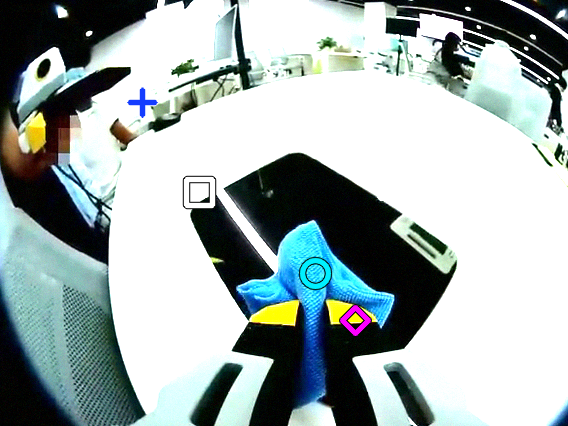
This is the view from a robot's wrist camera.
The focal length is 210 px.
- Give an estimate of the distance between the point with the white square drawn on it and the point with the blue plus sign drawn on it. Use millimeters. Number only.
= 3846
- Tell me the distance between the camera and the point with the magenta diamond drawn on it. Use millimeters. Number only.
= 77
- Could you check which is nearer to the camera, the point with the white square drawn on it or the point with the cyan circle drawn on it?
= point with the cyan circle drawn on it
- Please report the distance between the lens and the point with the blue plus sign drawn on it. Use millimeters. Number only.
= 2557
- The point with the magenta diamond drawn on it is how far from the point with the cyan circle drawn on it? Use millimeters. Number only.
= 41
